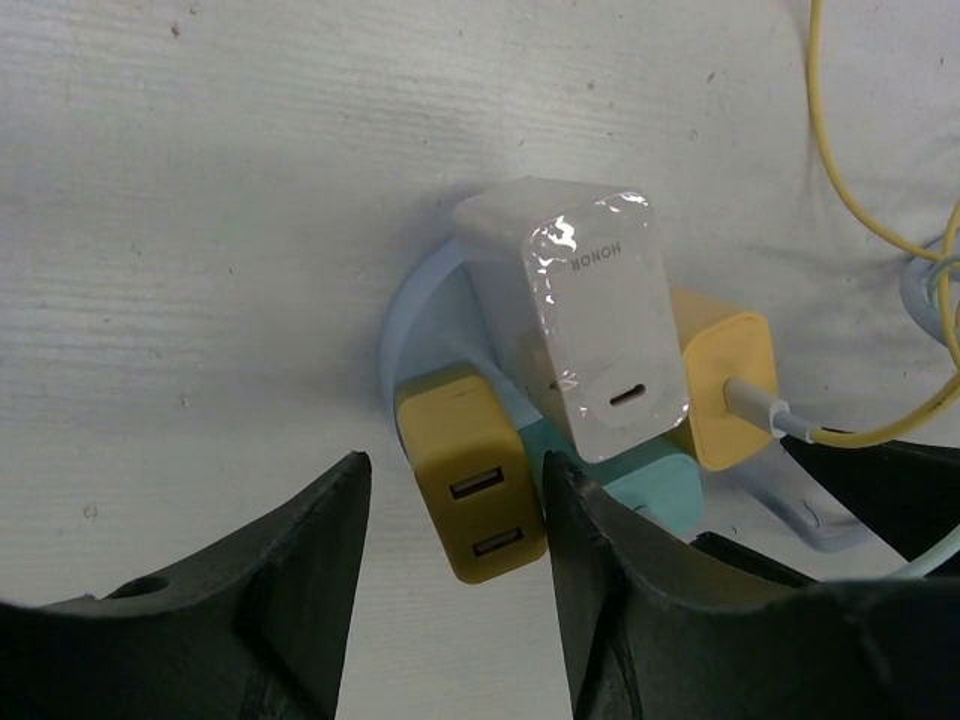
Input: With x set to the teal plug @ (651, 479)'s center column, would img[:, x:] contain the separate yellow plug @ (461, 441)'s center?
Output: no
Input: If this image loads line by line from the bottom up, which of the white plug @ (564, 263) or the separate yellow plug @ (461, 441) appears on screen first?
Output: the separate yellow plug
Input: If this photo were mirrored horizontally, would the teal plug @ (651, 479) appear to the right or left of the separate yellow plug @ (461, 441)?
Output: left
